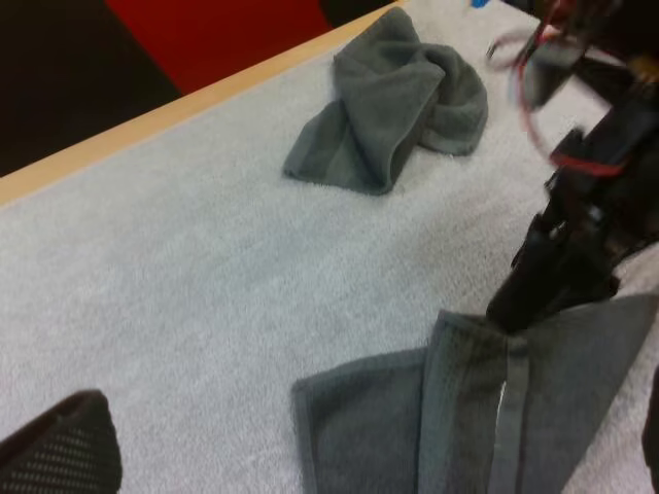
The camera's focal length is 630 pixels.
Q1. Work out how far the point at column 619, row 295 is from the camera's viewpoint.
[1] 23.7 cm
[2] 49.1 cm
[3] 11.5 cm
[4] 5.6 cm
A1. [2]

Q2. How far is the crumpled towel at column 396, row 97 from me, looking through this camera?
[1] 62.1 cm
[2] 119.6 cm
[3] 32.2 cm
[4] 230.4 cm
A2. [1]

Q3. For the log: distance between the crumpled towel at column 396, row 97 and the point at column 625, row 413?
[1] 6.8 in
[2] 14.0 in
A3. [2]

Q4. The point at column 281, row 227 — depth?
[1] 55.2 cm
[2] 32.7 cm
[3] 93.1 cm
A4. [1]

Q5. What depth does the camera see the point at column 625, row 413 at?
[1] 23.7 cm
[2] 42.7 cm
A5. [2]

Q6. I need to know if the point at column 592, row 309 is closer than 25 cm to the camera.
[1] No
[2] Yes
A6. [1]

